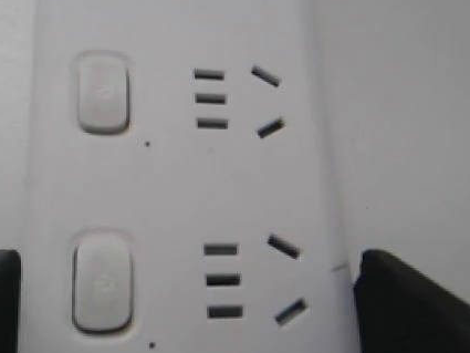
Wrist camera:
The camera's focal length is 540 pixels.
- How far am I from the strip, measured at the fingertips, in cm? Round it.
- 3 cm.
